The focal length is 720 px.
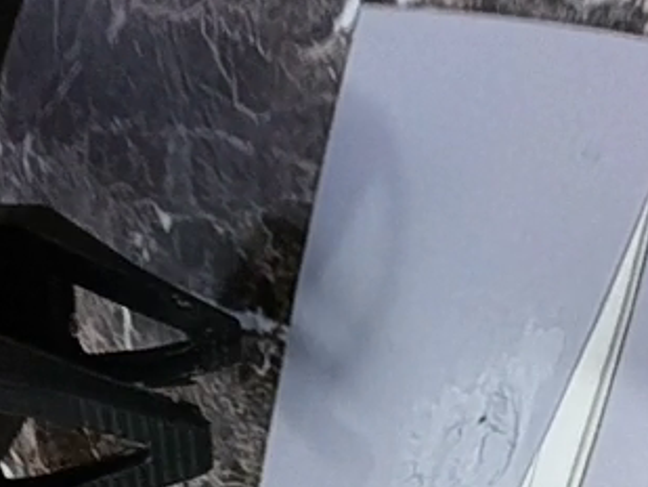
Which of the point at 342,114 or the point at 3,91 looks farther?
the point at 3,91

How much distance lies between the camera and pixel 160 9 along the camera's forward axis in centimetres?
26.7

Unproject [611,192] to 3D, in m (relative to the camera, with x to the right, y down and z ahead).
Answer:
(0.061, -0.012, 0.144)

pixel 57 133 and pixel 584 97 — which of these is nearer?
pixel 584 97

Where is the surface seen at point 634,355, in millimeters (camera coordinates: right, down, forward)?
(64, 23, 138)

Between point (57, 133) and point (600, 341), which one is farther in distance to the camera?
point (57, 133)

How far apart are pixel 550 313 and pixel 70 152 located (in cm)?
23.6

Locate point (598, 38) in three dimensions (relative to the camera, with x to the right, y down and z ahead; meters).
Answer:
(0.059, -0.047, 0.148)

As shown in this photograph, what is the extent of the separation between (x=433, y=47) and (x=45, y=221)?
121 mm

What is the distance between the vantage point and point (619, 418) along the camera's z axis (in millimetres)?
139

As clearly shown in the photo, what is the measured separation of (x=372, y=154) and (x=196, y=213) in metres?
0.078

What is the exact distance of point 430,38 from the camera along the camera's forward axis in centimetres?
17.9

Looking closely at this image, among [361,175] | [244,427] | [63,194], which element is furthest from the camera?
[63,194]

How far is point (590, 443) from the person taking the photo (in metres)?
0.144

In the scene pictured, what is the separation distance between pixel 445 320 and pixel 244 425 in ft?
0.283

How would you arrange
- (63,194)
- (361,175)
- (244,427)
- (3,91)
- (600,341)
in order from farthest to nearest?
1. (3,91)
2. (63,194)
3. (244,427)
4. (361,175)
5. (600,341)

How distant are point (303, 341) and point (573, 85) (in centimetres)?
10.3

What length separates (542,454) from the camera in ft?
0.496

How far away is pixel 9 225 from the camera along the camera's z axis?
0.657ft

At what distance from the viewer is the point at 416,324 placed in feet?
0.582

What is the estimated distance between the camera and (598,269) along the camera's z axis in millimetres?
145

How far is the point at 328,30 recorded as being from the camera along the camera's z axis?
0.672 feet

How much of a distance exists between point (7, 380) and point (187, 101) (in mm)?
133
